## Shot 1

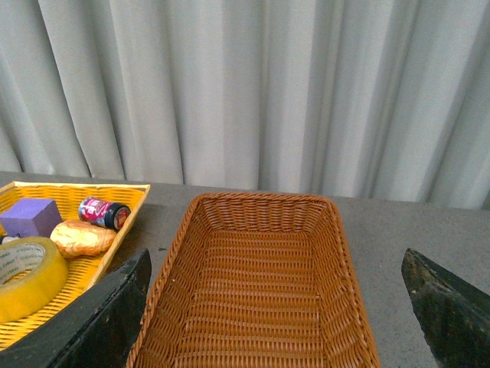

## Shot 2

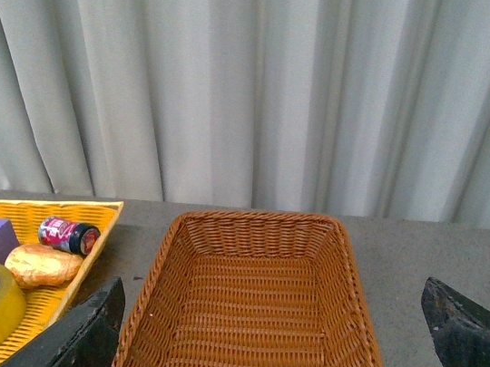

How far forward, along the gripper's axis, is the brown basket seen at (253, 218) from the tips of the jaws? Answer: 0.367 m
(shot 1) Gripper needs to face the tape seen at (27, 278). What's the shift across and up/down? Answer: Left 0.291 m, down 0.227 m
